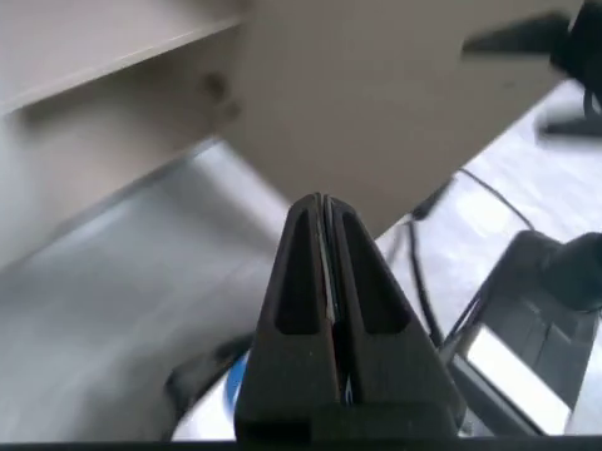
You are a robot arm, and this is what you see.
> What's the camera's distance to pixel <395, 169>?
0.692 metres.
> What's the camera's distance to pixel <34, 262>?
0.722 metres.
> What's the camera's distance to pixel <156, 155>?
0.806 metres.
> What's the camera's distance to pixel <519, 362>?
0.449 metres.
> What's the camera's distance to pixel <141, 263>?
0.813 metres.
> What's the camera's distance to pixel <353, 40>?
0.587 metres.
